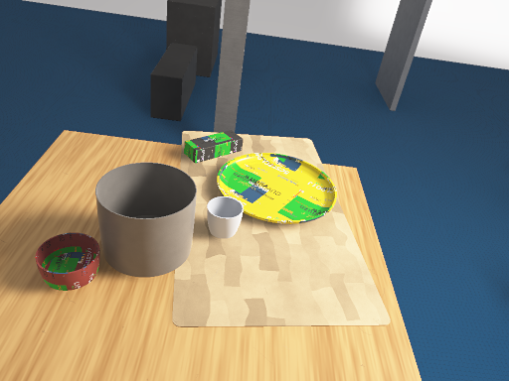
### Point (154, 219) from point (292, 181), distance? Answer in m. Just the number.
0.310

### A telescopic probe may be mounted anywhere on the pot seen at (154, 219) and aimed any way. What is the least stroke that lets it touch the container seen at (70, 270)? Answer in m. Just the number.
0.005

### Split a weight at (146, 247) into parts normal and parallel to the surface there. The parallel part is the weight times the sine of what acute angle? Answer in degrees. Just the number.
89

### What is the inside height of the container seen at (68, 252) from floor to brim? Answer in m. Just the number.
0.027

